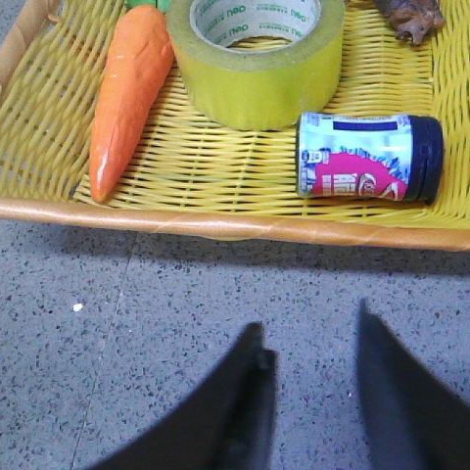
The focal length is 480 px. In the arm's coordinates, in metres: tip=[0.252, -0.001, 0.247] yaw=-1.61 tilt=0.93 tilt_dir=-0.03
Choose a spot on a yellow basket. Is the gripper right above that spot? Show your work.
Yellow basket: pixel (288, 230)
Spot straight below the gripper: (320, 445)
Gap right in the image ≈ -0.012 m
Gap up in the image ≈ 0.078 m
Image right, in the arm's axes = (cos(yaw), sin(yaw)) = (cos(-1.61), sin(-1.61)) = (-0.039, -0.999)
Image up, in the arm's axes = (-sin(yaw), cos(yaw)) = (0.999, -0.039)
Move = gap right · image right + gap up · image up = -0.012 · (-0.039, -0.999) + 0.078 · (0.999, -0.039) = (0.078, 0.009) m
Goal = tip + move = (0.252, -0.001) + (0.078, 0.009) = (0.330, 0.008) m
Length of the move = √(0.078² + 0.009²) = 0.079 m
Lined up (within 0.02 m)? 0.079 ≥ 0.02, so no
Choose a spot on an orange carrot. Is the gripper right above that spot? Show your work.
Orange carrot: pixel (125, 93)
Spot straight below the gripper: (320, 445)
Gap right in the image ≈ -0.114 m
Gap up in the image ≈ 0.193 m
Image right, in the arm's axes = (cos(yaw), sin(yaw)) = (cos(-1.61), sin(-1.61)) = (-0.039, -0.999)
Image up, in the arm's axes = (-sin(yaw), cos(yaw)) = (0.999, -0.039)
Move = gap right · image right + gap up · image up = -0.114 · (-0.039, -0.999) + 0.193 · (0.999, -0.039) = (0.197, 0.106) m
Goal = tip + move = (0.252, -0.001) + (0.197, 0.106) = (0.449, 0.105) m
Length of the move = √(0.197² + 0.106²) = 0.224 m
Lined up (within 0.02 m)? 0.224 ≥ 0.02, so no
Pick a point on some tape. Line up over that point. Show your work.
Tape: pixel (257, 60)
Spot straight below the gripper: (320, 445)
Gap right in the image ≈ -0.031 m
Gap up in the image ≈ 0.194 m
Image right, in the arm's axes = (cos(yaw), sin(yaw)) = (cos(-1.61), sin(-1.61)) = (-0.039, -0.999)
Image up, in the arm's axes = (-sin(yaw), cos(yaw)) = (0.999, -0.039)
Move = gap right · image right + gap up · image up = -0.031 · (-0.039, -0.999) + 0.194 · (0.999, -0.039) = (0.195, 0.023) m
Goal = tip + move = (0.252, -0.001) + (0.195, 0.023) = (0.447, 0.022) m
Length of the move = √(0.195² + 0.023²) = 0.196 m
Already lined up (within 0.02 m)? 0.196 ≥ 0.02, so no
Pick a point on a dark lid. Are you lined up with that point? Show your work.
Dark lid: pixel (426, 159)
Spot straight below the gripper: (320, 445)
Gap right in the image ≈ 0.059 m
Gap up in the image ≈ 0.128 m
Image right, in the arm's axes = (cos(yaw), sin(yaw)) = (cos(-1.61), sin(-1.61)) = (-0.039, -0.999)
Image up, in the arm's axes = (-sin(yaw), cos(yaw)) = (0.999, -0.039)
Move = gap right · image right + gap up · image up = 0.059 · (-0.039, -0.999) + 0.128 · (0.999, -0.039) = (0.126, -0.064) m
Goal = tip + move = (0.252, -0.001) + (0.126, -0.064) = (0.378, -0.065) m
Length of the move = √(0.126² + (-0.064)²) = 0.141 m
Lined up (within 0.02 m)? 0.141 ≥ 0.02, so no
